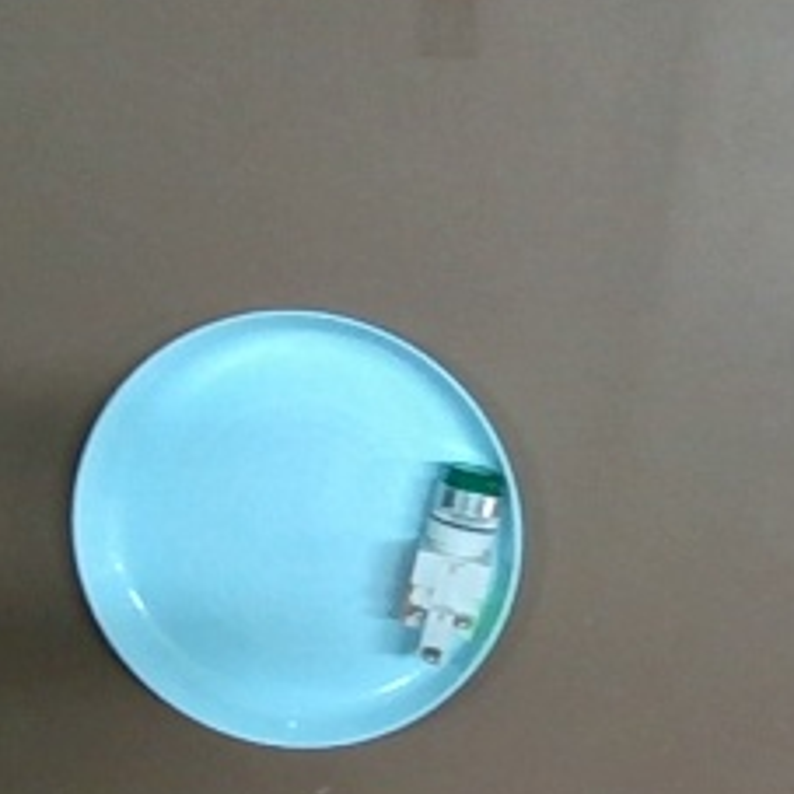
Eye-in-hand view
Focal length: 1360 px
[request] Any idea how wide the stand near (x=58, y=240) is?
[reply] There isn't a stand in this view.
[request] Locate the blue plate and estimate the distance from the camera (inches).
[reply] (x=243, y=508), 22.6 inches
